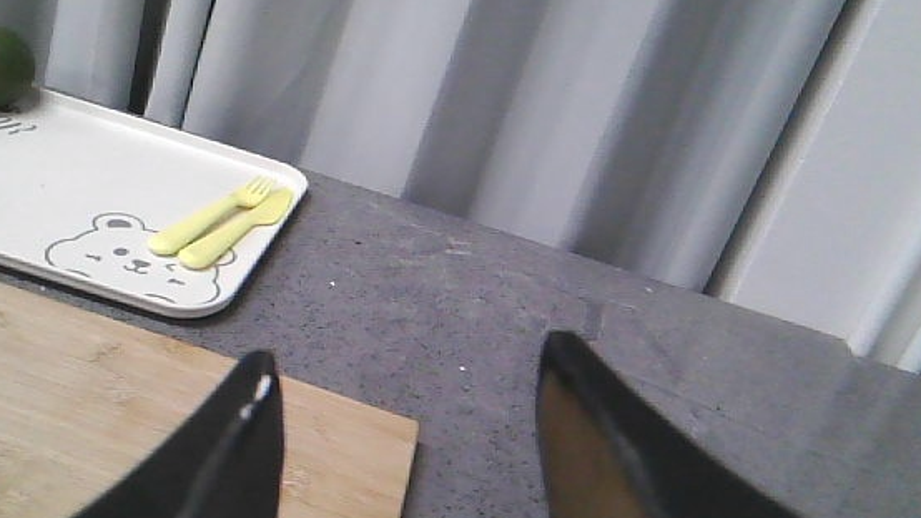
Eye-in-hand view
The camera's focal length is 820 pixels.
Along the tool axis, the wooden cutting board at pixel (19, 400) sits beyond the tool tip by 231 millimeters.
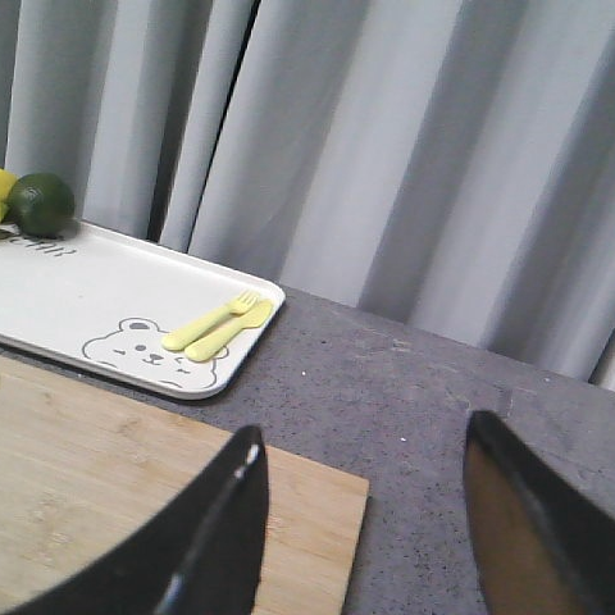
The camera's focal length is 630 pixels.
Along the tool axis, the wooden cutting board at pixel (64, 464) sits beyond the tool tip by 230 millimeters.
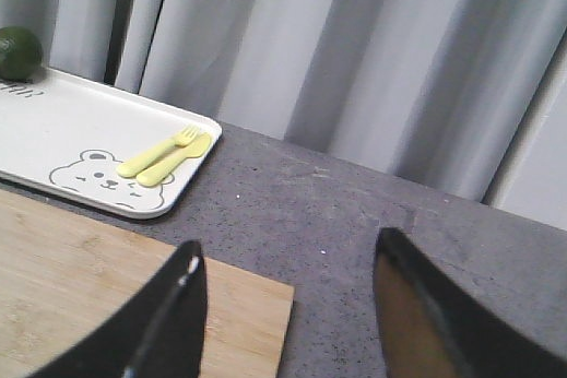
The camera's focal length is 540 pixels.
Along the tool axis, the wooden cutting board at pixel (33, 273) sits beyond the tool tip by 230 millimeters.
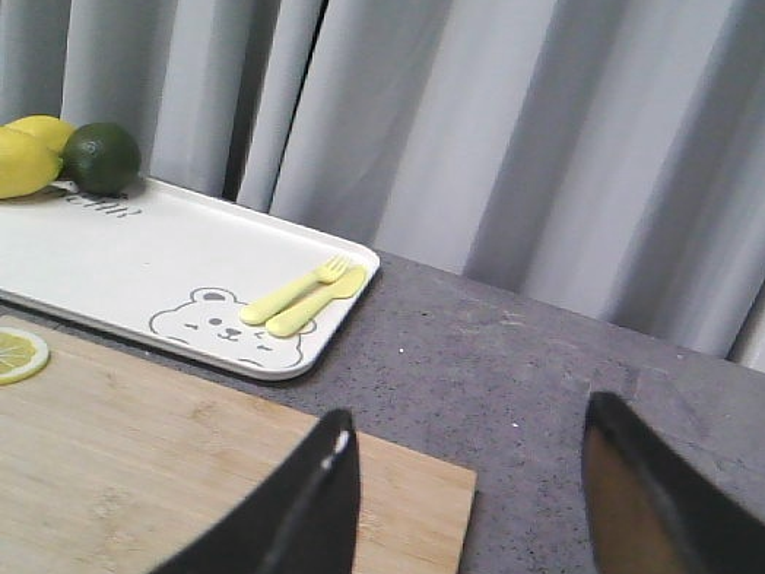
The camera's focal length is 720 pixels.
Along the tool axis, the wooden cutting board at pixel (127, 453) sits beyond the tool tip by 230 millimeters.
